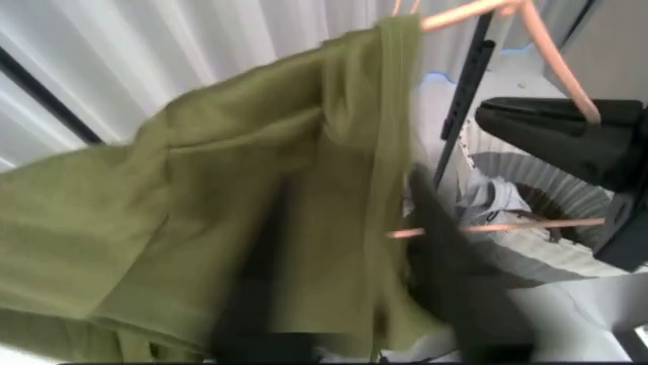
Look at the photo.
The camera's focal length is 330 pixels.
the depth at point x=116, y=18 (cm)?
91.1
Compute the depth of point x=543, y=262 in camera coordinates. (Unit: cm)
79.1
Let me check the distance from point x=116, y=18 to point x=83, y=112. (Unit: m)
0.345
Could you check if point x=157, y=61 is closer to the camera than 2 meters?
Yep
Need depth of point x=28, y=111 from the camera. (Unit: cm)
103.3
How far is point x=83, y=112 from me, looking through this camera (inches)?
41.9
